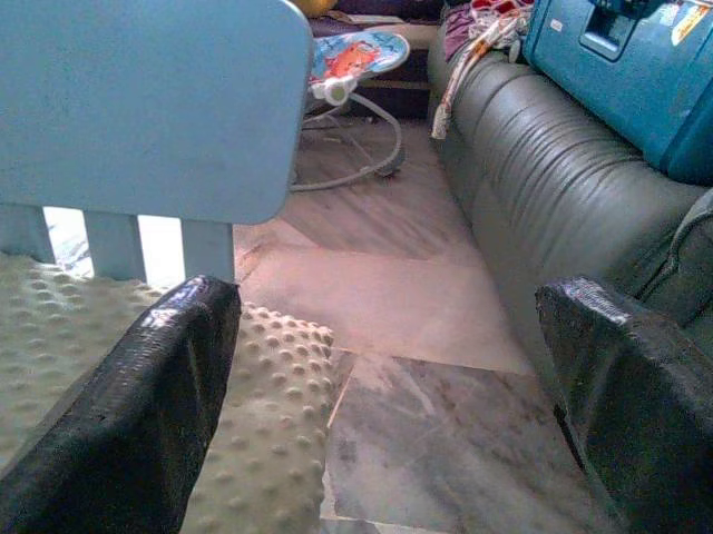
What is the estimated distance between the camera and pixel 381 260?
1.117 meters

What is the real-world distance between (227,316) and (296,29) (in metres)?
0.309

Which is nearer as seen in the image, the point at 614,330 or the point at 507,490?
the point at 614,330

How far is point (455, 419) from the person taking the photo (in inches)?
31.66

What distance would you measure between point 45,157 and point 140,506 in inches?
16.55

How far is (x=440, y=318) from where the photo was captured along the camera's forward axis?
982 millimetres

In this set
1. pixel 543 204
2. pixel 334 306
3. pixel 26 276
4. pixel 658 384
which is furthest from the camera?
pixel 334 306

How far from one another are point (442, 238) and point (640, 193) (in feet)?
2.198

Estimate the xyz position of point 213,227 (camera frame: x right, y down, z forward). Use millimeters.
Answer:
(-136, -33, 420)

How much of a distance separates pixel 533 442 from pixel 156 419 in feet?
2.763

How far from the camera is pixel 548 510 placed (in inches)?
27.53

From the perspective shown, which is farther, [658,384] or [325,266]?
[325,266]

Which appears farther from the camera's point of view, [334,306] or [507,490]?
[334,306]

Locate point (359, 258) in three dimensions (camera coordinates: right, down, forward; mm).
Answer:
(-3, -10, 1119)

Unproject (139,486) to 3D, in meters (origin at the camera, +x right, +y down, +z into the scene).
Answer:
(-0.030, 0.031, 0.062)

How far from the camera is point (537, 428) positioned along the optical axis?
0.803m

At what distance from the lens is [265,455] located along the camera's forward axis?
0.294 meters

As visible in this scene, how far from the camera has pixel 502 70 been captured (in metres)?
0.982

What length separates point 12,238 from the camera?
0.426m

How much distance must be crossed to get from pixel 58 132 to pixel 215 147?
130 millimetres

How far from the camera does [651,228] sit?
513 mm

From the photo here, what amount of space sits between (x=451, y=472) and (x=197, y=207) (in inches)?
22.98

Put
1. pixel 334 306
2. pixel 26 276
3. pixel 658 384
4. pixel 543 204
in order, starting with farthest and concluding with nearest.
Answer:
pixel 334 306 > pixel 543 204 > pixel 26 276 > pixel 658 384
